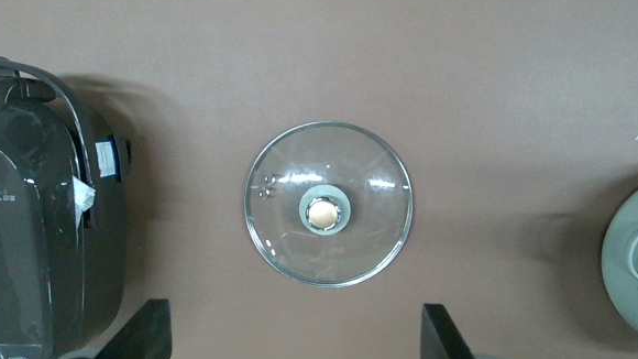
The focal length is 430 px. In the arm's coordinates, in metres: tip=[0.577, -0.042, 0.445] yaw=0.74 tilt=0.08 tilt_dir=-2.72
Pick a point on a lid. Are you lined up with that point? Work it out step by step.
Lid: pixel (328, 199)
Spot straight below the gripper: (339, 191)
Offset right in the image ≈ -0.014 m
Offset up in the image ≈ -0.008 m
Image right, in the arm's axes = (cos(yaw), sin(yaw)) = (cos(0.74), sin(0.74)) = (0.738, 0.674)
Image up, in the arm's axes = (-sin(yaw), cos(yaw)) = (-0.674, 0.738)
Move = offset right × image right + offset up × image up = -0.014 × (0.738, 0.674) + (-0.008) × (-0.674, 0.738) = (-0.005, -0.015) m
Target = tip + move = (0.577, -0.042) + (-0.005, -0.015) = (0.572, -0.057) m
Distance to move = √((-0.005)² + (-0.015)²) = 0.016 m
Lined up (within 0.02 m)? 0.016 < 0.02, so yes
